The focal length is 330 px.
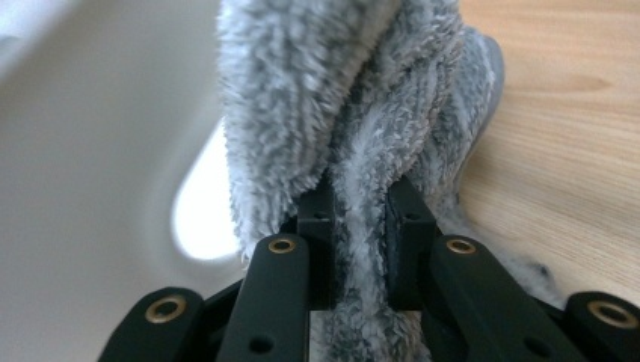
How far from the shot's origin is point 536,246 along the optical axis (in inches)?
5.45

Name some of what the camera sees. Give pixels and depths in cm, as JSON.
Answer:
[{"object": "tub wall", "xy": [91, 151], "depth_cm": 26.9}, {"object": "cloth", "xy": [355, 113], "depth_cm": 9.0}]

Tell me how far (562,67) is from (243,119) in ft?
0.602

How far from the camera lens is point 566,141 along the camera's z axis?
15.5 centimetres

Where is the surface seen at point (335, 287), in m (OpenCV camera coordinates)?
(0.004, 0.026, 0.080)

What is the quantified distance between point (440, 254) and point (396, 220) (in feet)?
0.042

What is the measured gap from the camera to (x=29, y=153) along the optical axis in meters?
0.253

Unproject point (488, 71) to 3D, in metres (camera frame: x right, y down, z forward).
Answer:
(0.053, -0.034, 0.102)

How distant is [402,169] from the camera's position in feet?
0.290

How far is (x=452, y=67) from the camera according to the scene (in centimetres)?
9.5

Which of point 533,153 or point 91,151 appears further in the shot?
point 91,151

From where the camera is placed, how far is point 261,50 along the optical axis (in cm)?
7.4

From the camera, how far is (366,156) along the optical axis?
3.45 inches

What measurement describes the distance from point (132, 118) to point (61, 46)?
0.071 m

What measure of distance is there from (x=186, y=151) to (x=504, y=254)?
23.1 cm

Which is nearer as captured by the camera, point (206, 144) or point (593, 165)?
point (593, 165)

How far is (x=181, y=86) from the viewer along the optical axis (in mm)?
281

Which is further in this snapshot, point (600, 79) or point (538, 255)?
point (600, 79)
